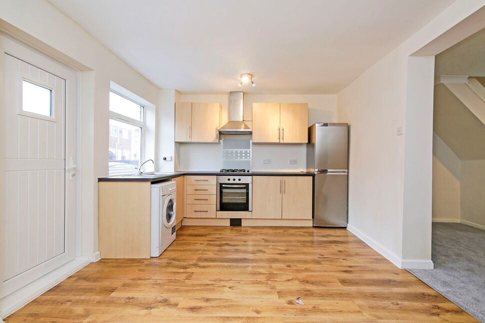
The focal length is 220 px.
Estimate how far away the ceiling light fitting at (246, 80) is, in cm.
337.1
